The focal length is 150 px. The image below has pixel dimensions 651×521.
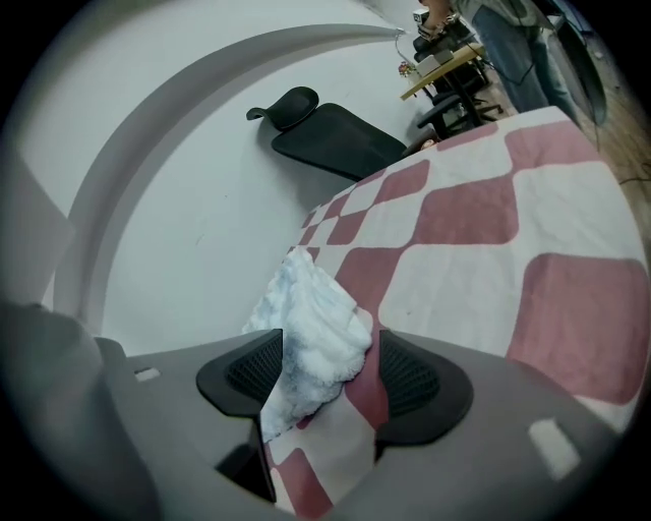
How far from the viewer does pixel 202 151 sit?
0.40 metres

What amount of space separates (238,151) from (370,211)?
1.862ft

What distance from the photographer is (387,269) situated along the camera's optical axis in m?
0.13

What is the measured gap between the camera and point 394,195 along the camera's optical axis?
0.591ft

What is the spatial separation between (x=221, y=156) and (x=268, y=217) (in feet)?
0.97

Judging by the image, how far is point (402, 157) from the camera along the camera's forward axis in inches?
20.29

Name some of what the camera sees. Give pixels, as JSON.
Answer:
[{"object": "towel", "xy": [310, 331]}]

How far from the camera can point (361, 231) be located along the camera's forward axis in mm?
201

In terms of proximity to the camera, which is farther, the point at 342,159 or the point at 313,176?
the point at 313,176

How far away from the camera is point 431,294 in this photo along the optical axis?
0.09 meters

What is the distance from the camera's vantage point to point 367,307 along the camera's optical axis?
5.06 inches

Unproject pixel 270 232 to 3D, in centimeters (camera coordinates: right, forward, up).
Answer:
(-20.5, 52.8, 8.7)

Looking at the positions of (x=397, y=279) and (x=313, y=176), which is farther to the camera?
(x=313, y=176)

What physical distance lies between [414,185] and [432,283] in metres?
0.12

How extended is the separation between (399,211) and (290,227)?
461 millimetres

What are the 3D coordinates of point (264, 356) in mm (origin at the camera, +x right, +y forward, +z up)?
(-33, 69, -53)

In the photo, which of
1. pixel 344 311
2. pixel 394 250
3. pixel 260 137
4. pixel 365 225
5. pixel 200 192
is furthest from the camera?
pixel 260 137

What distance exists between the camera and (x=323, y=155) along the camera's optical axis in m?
0.41
